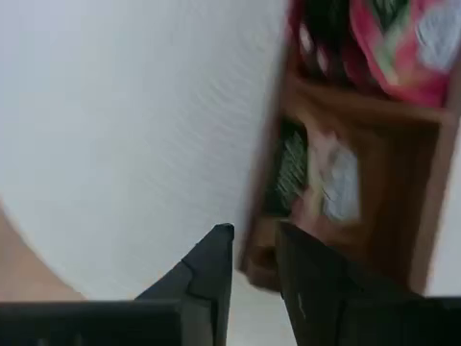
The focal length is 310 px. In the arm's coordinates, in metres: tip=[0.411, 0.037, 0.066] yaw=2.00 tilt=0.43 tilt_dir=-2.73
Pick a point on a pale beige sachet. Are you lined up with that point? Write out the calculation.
Pale beige sachet: at (325, 178)
Where the gripper would land: (238, 218)
Gap right in the image ≈ 0.037 m
Gap up in the image ≈ 0.021 m
Image right, in the arm's axes = (cos(yaw), sin(yaw)) = (cos(2.00), sin(2.00)) = (-0.416, 0.909)
Image up, in the arm's axes = (-sin(yaw), cos(yaw)) = (-0.909, -0.416)
Move = gap right · image right + gap up · image up = 0.037 · (-0.416, 0.909) + 0.021 · (-0.909, -0.416) = (-0.034, 0.025) m
Target = tip + move = (0.411, 0.037) + (-0.034, 0.025) = (0.377, 0.062) m
Distance to move = √((-0.034)² + 0.025²) = 0.042 m
Lined up (within 0.02 m)? 0.042 ≥ 0.02, so no
